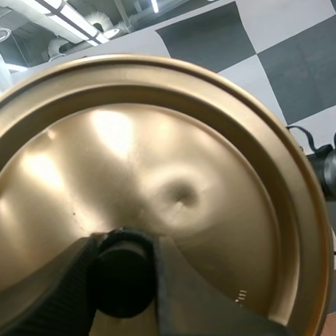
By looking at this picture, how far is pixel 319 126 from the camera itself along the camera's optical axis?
62.7 cm

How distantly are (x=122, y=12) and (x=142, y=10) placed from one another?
458mm

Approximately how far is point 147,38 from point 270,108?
28.7cm

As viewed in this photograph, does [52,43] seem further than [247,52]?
Yes

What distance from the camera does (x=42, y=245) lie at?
14.5 centimetres

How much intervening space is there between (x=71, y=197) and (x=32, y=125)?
3.9 centimetres

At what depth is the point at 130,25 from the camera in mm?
4650

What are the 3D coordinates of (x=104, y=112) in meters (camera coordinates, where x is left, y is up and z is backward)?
(0.031, 0.027, -0.151)

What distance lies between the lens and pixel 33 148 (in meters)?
0.150

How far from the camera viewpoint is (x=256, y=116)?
14.7 centimetres

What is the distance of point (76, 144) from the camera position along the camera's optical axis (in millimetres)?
149

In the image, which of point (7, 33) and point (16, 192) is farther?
point (7, 33)

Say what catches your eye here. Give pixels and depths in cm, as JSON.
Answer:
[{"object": "lid", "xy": [139, 181], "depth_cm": 14.8}]

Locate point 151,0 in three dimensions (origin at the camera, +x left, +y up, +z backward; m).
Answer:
(0.256, 2.527, -4.687)

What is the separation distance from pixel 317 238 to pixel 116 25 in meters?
5.073

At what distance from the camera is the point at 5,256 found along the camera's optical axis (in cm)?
14.6

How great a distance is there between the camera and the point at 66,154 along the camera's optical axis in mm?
149

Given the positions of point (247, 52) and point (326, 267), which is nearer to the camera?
point (326, 267)
